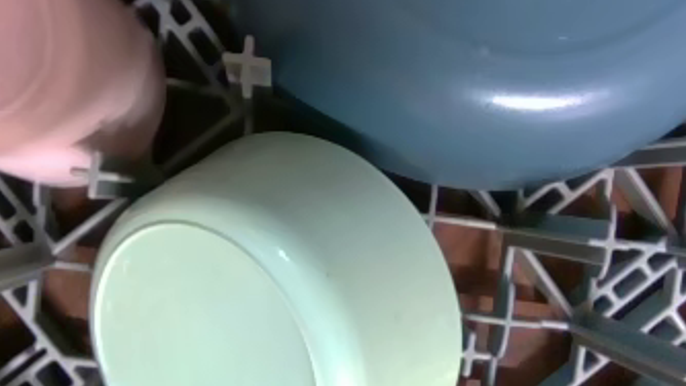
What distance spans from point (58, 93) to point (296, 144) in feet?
0.213

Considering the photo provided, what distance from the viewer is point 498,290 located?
280 millimetres

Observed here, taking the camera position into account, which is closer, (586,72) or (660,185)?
(586,72)

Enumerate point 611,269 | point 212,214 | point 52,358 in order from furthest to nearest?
point 611,269 → point 52,358 → point 212,214

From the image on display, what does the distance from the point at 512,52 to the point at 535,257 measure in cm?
11.7

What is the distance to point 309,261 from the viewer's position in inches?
6.49

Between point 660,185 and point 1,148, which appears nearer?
point 1,148

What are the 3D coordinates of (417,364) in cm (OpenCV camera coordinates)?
(2.0, 4.6, 17.8)

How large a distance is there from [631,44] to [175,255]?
0.467 feet

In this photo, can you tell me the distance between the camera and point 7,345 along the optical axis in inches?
10.43

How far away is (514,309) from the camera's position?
287 mm

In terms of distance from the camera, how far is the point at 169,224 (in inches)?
6.95

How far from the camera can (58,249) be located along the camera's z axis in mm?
251

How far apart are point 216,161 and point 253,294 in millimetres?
44

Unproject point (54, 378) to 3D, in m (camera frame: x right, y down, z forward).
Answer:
(-0.115, 0.074, 0.257)

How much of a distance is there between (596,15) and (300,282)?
4.45 inches

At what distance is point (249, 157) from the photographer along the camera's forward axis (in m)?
0.188

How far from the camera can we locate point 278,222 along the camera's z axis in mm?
168

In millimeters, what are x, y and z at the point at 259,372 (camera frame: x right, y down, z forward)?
(-22, 47, 172)

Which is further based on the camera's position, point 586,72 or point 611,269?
point 611,269

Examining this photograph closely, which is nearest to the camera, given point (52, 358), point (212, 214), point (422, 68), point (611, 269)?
point (212, 214)

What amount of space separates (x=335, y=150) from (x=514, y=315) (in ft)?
0.432

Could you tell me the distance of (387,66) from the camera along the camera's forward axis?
0.194 metres
